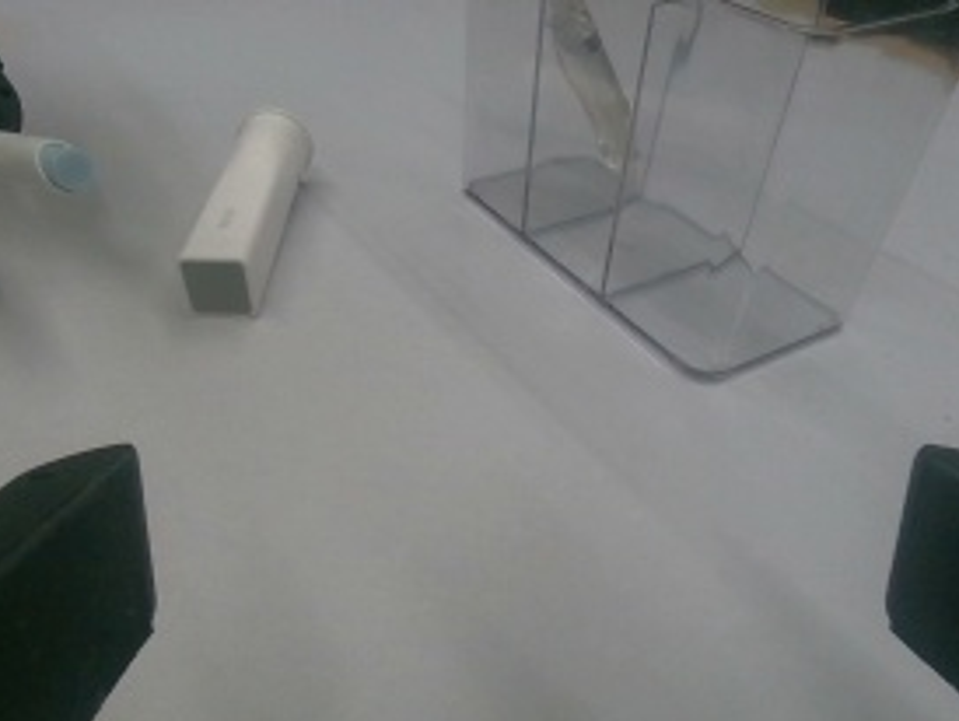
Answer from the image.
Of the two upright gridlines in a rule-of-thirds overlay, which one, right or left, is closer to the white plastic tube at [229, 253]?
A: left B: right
A: left
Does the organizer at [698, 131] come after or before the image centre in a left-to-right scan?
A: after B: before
A: after
